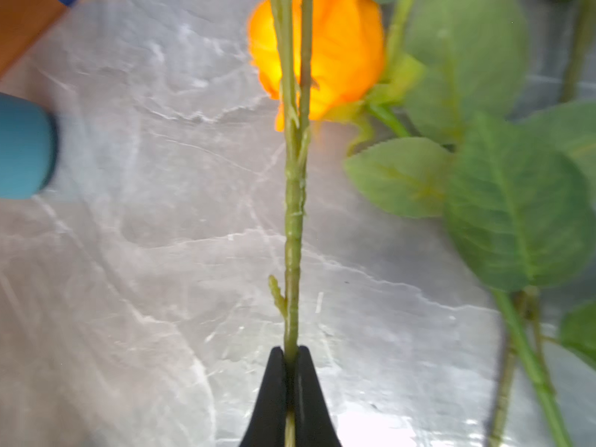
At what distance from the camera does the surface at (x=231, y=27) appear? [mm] 168 millimetres
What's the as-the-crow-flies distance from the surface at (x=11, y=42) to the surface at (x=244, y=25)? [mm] 387 millimetres
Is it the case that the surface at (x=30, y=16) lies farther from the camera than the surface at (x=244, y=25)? yes
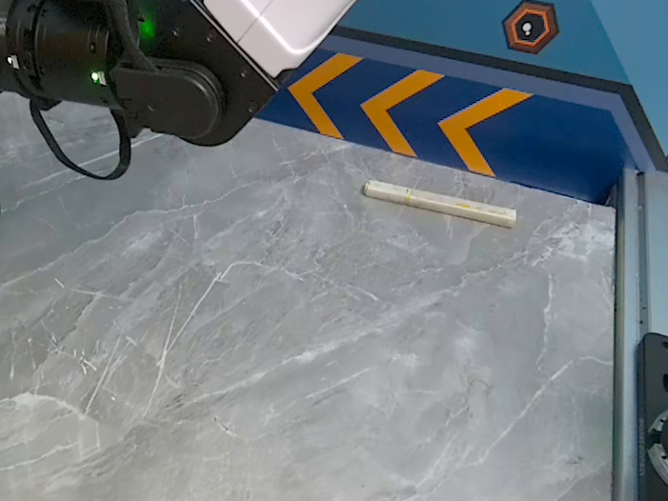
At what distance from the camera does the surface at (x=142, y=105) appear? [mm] 322 millimetres
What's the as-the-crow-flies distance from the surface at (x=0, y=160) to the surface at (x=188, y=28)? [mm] 368 millimetres
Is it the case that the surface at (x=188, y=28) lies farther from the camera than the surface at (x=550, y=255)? no
